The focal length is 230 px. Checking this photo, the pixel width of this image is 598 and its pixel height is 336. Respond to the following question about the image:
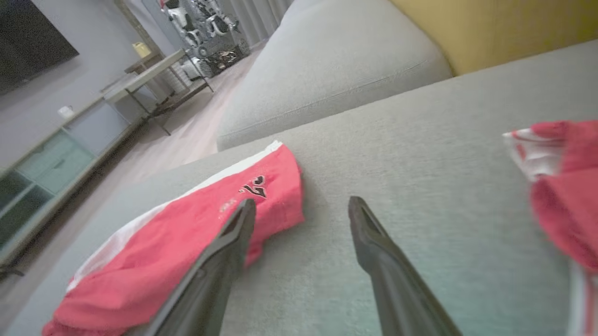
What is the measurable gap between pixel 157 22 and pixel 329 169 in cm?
412.2

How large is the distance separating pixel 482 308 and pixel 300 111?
1.460ft

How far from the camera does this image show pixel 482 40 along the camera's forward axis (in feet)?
1.14

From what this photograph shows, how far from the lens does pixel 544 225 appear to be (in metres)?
0.12

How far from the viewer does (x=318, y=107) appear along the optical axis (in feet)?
1.56

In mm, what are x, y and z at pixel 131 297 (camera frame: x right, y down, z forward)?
(-132, 88, 177)

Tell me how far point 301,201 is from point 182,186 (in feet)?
0.87

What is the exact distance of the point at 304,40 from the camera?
70.6cm

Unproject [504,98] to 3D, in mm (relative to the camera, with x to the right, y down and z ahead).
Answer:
(196, -84, 212)

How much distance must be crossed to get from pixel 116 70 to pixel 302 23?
2.66 m

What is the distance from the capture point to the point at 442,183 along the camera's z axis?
0.567ft

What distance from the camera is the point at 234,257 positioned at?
3.18 inches

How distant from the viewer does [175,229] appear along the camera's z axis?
238 millimetres

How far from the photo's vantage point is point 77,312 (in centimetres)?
19.6

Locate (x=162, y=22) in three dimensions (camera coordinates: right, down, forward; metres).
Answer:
(-1.874, -2.263, 3.072)

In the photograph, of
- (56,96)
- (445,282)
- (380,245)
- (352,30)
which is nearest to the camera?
(380,245)

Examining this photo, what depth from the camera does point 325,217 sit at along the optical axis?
197mm

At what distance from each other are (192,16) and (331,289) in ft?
12.67

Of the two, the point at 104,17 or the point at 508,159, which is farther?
the point at 104,17

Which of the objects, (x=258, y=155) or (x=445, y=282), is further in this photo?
(x=258, y=155)

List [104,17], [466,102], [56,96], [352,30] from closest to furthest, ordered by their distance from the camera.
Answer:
[466,102] < [352,30] < [56,96] < [104,17]

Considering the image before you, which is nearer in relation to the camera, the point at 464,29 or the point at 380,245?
the point at 380,245

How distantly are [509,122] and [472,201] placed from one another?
3.66 inches
